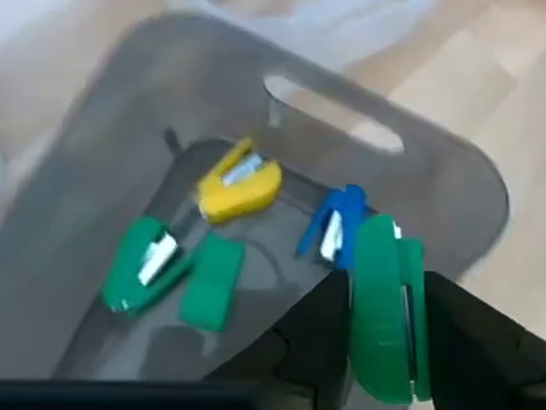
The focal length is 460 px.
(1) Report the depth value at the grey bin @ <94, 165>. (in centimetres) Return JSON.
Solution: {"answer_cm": 22.6}
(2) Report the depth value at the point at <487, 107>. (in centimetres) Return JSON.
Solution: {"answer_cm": 24.9}
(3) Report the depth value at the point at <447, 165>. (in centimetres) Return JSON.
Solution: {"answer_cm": 16.6}
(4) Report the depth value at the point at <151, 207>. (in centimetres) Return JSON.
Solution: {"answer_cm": 22.3}
